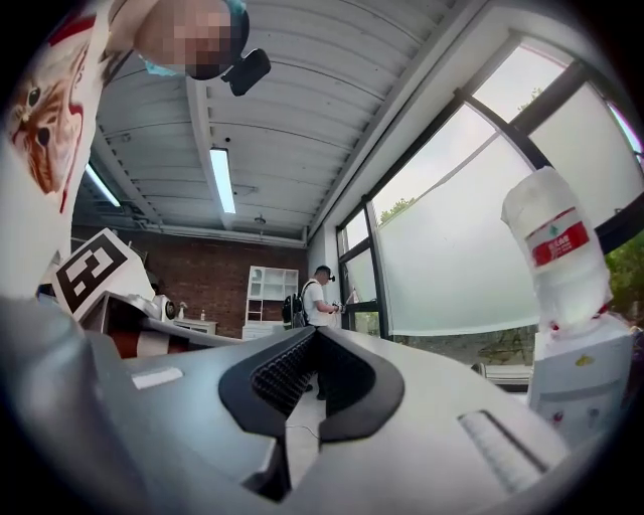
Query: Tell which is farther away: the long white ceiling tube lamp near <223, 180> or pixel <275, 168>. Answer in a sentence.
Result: That would be pixel <275, 168>.
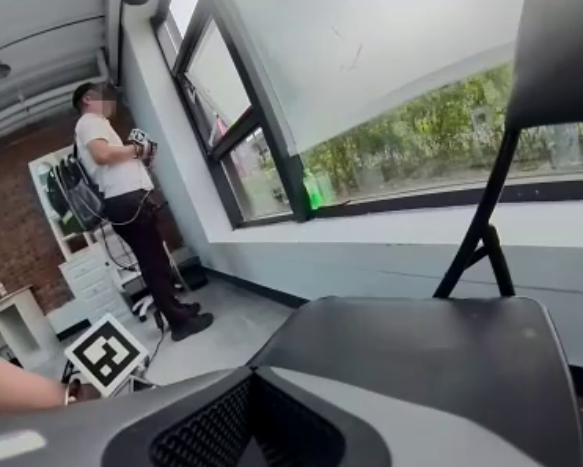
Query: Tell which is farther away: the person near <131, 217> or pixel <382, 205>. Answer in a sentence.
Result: That would be the person near <131, 217>.
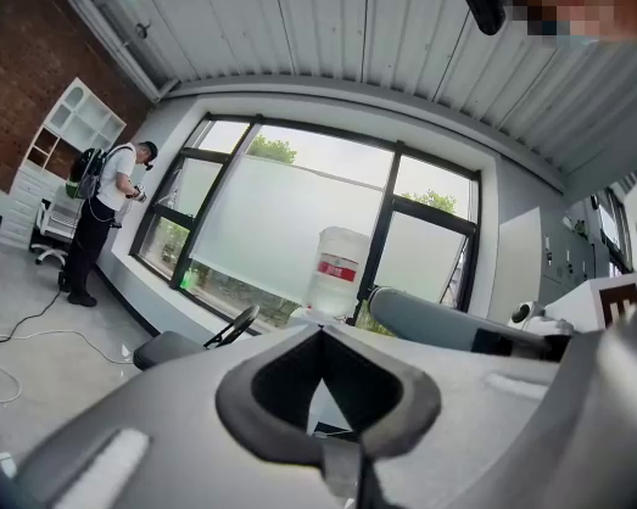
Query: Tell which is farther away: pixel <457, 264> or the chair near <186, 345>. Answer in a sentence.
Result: That would be pixel <457, 264>.
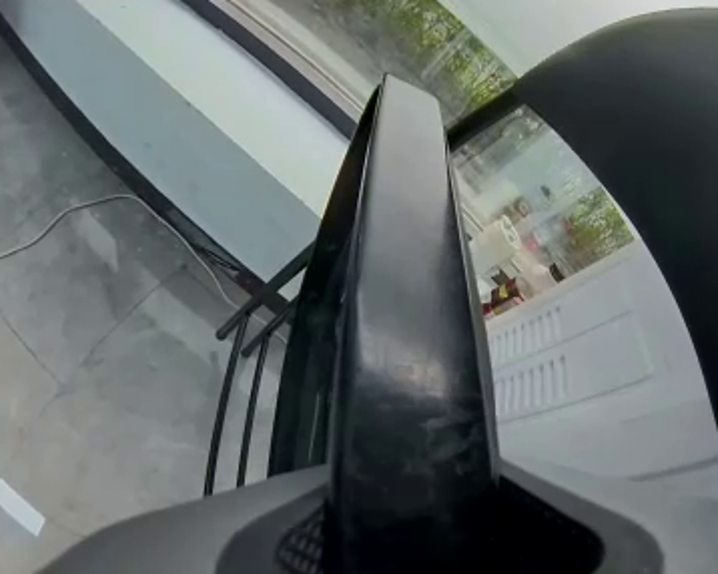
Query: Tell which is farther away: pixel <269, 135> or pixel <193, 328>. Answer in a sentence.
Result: That would be pixel <193, 328>.
